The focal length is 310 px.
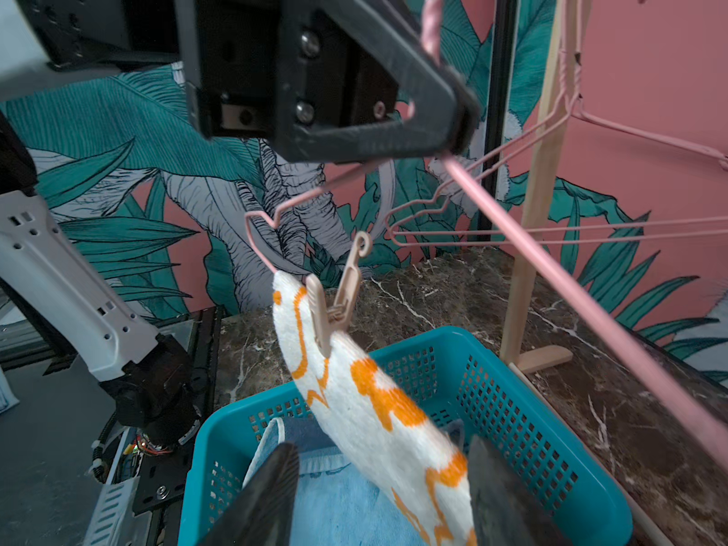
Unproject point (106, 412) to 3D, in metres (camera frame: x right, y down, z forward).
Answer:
(-0.413, 0.209, 0.507)

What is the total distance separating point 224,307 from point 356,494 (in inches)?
21.32

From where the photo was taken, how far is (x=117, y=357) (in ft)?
1.149

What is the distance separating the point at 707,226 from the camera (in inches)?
16.69

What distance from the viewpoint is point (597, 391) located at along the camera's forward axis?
0.434 metres

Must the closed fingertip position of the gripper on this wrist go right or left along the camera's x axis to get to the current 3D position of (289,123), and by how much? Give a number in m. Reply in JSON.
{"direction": "left", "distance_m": 0.035}

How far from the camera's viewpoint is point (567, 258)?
0.655m

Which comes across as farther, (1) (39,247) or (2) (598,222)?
(2) (598,222)

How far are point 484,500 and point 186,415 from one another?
0.475 metres

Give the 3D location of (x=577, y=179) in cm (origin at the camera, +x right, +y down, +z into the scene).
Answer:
(42.8, -17.4, 59.5)

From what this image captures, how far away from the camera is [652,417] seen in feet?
1.285

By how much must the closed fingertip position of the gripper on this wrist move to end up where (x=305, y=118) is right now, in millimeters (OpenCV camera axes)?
(-28, -110, 30)

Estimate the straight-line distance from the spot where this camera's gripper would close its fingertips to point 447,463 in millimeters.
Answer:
43

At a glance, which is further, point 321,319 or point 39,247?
point 39,247

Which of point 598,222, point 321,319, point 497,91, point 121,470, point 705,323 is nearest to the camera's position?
point 321,319

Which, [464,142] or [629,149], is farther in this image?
[629,149]

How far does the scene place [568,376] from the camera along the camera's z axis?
46.2cm

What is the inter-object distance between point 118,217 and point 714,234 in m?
0.984

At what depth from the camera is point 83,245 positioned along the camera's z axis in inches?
23.68

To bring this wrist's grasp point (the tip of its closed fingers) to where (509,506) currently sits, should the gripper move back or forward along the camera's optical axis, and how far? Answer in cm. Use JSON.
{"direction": "back", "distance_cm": 3.0}

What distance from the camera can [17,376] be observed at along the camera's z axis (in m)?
0.602

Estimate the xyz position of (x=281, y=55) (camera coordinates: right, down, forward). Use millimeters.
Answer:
(-31, -77, 119)

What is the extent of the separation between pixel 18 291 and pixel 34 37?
0.791 ft

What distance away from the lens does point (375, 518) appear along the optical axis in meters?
0.297

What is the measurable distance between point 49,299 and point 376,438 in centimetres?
36.0

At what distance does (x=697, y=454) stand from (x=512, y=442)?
240 mm

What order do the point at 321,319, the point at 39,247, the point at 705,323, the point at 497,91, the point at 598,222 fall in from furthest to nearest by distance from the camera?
1. the point at 497,91
2. the point at 598,222
3. the point at 705,323
4. the point at 39,247
5. the point at 321,319
